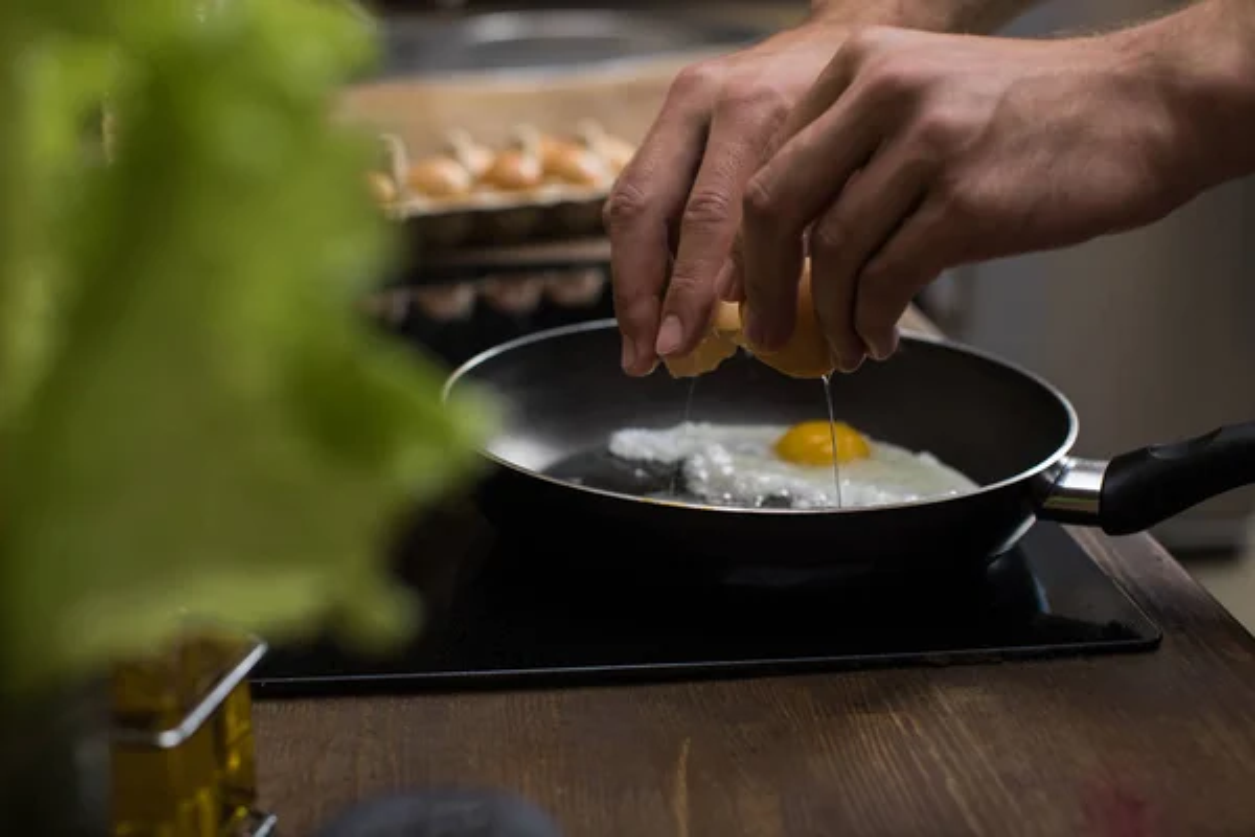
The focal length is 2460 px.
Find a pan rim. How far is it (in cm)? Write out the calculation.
Pixel: (781, 513)
Opposite edges: (442, 400), (1069, 444)
Span in pixels = sqrt((1069 - 442)^2 + (444 - 400)^2) = 629 px
Actual span ≈ 25.5 cm
Depth = focal length * actual span / span in pixels = 2460 * 25.5 / 629 = 99.7 cm
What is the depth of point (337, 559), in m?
0.597
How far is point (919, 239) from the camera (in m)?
0.941
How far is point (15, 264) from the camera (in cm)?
59.8
